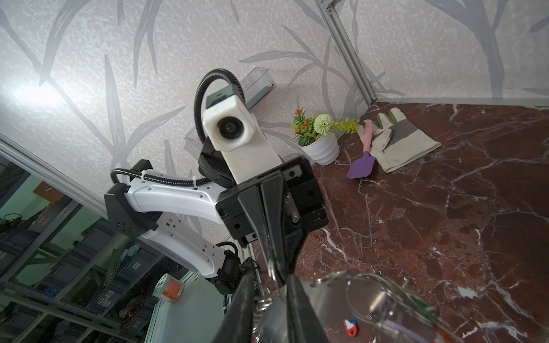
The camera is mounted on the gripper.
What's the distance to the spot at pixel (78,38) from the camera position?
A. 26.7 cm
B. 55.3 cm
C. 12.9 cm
B
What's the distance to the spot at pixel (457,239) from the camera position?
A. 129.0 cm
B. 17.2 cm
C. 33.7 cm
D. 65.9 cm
C
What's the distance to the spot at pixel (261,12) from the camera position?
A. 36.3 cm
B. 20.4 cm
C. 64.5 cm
C
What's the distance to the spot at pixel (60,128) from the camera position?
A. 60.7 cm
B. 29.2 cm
A
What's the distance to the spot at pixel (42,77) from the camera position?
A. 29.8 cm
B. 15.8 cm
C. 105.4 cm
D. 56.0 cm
D
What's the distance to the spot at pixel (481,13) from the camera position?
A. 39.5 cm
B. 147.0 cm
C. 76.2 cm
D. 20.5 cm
A
